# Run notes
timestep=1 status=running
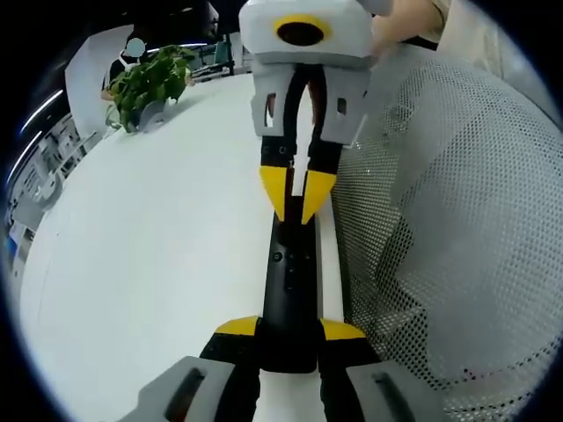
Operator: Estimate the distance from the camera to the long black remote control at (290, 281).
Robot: 0.132 metres
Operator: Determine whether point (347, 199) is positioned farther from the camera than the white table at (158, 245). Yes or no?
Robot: yes
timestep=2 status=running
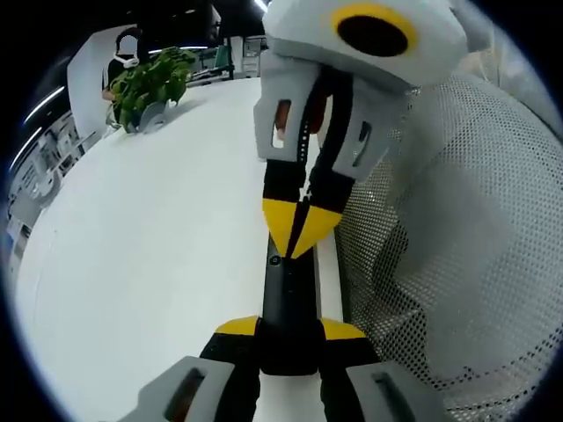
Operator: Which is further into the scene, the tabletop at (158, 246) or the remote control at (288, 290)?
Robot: the tabletop
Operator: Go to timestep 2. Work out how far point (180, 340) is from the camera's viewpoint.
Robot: 0.109 metres
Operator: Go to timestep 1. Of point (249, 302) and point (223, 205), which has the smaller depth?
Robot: point (249, 302)
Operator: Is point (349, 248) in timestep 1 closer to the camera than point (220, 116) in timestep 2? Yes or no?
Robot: yes
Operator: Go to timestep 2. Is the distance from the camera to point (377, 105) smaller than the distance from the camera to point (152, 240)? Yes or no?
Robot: yes
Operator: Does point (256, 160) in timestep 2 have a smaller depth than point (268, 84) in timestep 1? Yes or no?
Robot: no
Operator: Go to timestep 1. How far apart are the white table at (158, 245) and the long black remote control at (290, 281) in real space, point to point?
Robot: 0.148 metres
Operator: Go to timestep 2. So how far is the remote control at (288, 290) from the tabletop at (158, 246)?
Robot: 0.145 metres
